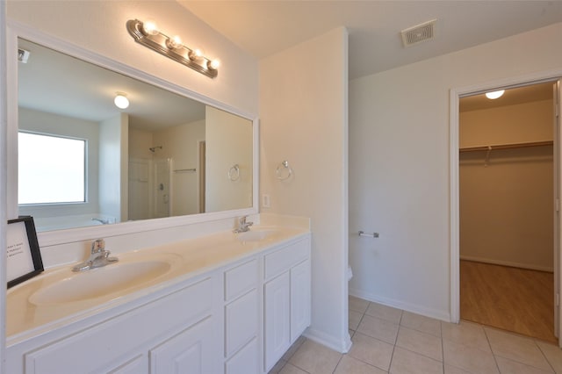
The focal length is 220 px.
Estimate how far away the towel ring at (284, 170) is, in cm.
200.4
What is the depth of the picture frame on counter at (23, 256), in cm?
88.7
